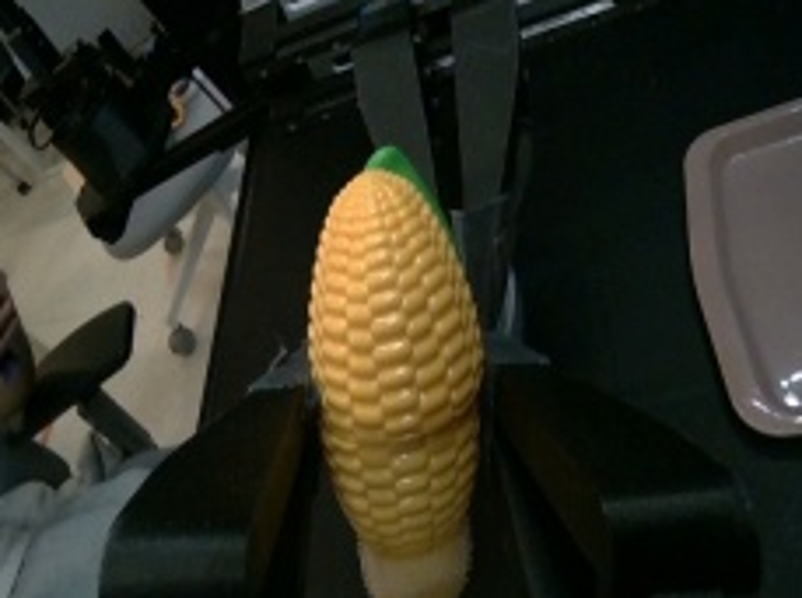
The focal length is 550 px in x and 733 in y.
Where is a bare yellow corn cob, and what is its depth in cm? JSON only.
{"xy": [393, 333], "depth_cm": 10.4}
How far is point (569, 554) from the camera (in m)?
0.108
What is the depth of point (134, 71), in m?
0.785
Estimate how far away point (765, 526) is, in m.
0.250
